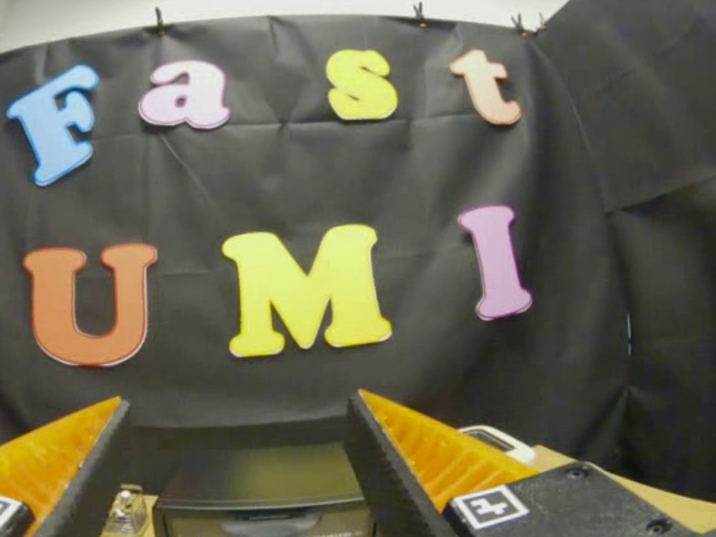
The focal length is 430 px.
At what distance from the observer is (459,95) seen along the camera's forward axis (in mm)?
1118

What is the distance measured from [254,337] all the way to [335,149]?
536 mm

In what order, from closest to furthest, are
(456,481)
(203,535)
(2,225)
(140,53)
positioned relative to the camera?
(456,481) < (203,535) < (2,225) < (140,53)

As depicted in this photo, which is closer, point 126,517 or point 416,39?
point 126,517

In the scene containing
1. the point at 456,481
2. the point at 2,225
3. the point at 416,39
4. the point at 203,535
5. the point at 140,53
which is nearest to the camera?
the point at 456,481

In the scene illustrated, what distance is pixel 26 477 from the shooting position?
0.239ft

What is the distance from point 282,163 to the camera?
3.145 ft

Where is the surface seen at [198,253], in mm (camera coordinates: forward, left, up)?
(866, 337, 33)

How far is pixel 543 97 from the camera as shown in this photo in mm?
1153

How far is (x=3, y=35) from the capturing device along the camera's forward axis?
3.670 ft

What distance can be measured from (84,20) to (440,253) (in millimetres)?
1679

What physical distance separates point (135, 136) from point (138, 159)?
0.241ft

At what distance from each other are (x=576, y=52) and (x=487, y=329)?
1.031 meters

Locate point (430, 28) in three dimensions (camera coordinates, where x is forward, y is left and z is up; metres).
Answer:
(1.177, -0.293, 0.864)

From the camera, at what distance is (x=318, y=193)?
97.2 centimetres

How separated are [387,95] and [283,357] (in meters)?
0.804

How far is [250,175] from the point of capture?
931 millimetres

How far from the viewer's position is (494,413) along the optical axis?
974mm

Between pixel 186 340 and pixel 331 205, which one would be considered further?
pixel 331 205

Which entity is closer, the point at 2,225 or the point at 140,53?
the point at 2,225

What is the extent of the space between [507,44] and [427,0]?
41.6cm

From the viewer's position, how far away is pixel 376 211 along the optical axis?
100.6 centimetres

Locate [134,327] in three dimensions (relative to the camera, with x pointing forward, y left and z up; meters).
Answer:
(0.788, 0.449, -0.148)
